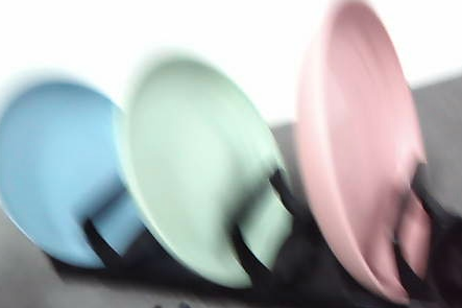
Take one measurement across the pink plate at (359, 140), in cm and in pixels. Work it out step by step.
Actual span ≈ 18.6 cm
Opposite edges: (332, 9), (390, 300)
Apparent span = √((390 − 332)² + (300 − 9)²) = 297 px
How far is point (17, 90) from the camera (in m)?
0.46
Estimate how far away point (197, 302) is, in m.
0.41
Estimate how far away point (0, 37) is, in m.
0.69
